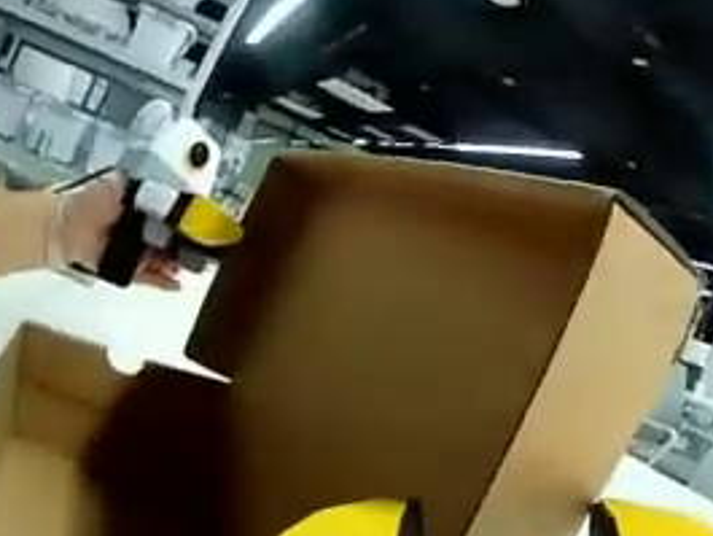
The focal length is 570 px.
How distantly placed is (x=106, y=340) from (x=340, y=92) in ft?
17.110

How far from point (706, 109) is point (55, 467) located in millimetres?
3924

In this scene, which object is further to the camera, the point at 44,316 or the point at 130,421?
the point at 44,316

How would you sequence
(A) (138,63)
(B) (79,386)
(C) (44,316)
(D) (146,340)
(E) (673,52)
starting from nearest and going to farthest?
(B) (79,386), (C) (44,316), (D) (146,340), (A) (138,63), (E) (673,52)

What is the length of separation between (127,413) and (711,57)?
3.354 m

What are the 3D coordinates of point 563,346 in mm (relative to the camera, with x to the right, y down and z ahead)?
(42, 16, 109)

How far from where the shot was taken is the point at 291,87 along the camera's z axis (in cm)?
586.2

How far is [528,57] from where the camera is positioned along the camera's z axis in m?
3.758

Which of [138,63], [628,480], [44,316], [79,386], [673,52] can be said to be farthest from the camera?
[673,52]

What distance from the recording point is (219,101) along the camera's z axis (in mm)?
5895

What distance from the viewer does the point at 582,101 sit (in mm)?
3959

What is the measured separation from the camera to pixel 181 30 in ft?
7.799

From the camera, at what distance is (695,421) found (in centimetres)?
293.6

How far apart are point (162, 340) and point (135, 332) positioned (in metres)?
0.036

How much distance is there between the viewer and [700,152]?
3.705 meters

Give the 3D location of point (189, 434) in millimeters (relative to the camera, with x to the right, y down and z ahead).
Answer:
(-111, 106, 345)

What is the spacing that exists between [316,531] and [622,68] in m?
3.817

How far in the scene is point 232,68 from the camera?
5711 millimetres

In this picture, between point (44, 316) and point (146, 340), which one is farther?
point (146, 340)

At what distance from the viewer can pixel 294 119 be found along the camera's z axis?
588.7 cm

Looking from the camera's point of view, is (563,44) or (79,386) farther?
(563,44)

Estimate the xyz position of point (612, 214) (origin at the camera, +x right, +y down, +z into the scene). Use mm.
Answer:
(51, -11, 105)

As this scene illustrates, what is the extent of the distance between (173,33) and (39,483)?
247.5 centimetres
